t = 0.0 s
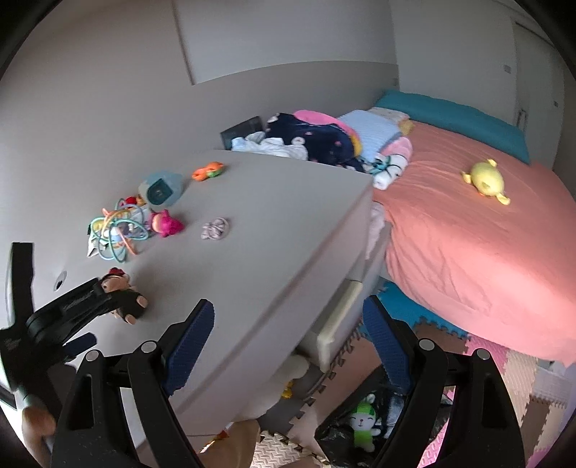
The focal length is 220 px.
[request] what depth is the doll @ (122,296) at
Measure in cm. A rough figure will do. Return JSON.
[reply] {"answer_cm": 20}
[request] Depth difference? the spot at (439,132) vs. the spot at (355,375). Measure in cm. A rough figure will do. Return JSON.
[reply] {"answer_cm": 40}
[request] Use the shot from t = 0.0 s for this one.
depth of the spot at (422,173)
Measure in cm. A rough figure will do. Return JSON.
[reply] {"answer_cm": 81}
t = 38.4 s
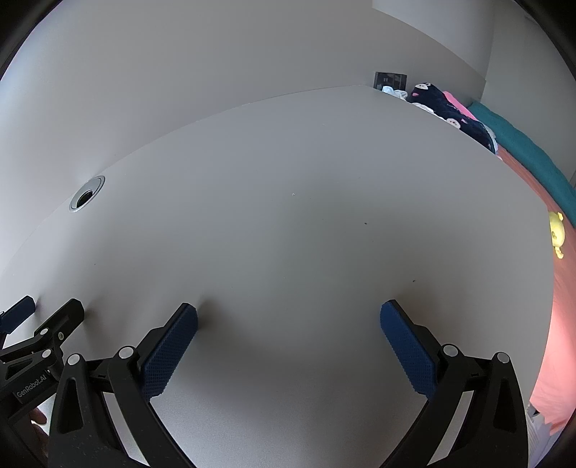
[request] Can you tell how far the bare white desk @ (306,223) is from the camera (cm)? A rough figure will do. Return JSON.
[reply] {"answer_cm": 15}
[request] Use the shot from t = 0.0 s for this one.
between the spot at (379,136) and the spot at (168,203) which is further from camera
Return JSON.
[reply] {"answer": "spot at (379,136)"}
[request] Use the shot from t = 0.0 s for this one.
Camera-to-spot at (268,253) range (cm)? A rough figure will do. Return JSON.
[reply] {"answer_cm": 27}
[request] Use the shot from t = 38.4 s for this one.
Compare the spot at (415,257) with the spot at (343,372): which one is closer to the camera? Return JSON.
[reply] {"answer": "spot at (343,372)"}
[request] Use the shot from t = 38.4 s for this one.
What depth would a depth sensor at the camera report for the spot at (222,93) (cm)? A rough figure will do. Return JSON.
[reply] {"answer_cm": 27}
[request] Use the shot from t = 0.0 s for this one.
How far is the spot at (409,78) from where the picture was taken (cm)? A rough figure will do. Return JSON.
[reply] {"answer_cm": 171}
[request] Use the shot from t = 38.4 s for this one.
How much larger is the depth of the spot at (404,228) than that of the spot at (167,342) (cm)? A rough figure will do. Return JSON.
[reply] {"answer_cm": 7}
